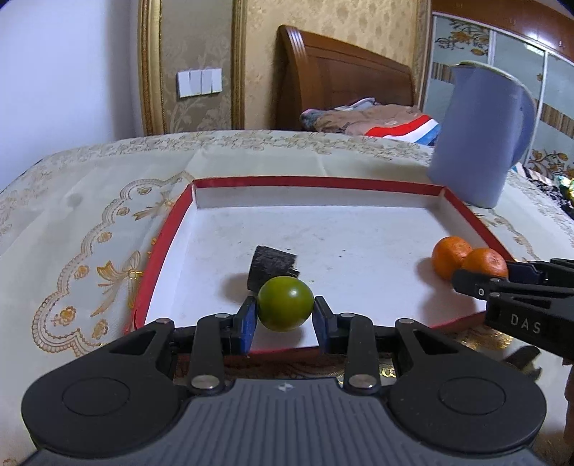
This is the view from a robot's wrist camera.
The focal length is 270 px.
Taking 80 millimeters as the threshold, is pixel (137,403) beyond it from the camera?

no

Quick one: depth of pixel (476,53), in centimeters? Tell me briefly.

Pixel (476,53) has a depth from the camera of 203.8 centimeters.

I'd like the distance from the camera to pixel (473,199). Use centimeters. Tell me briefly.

Pixel (473,199) sits 35.4 centimeters from the camera.

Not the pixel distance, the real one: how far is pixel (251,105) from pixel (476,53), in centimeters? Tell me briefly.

Pixel (251,105) and pixel (476,53) sit about 318.3 centimeters from each other.

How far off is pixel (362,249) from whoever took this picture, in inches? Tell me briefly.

The distance between the lens and pixel (362,249) is 9.7 inches.

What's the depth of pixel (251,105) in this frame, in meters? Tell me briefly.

The estimated depth of pixel (251,105) from the camera is 1.024 meters.

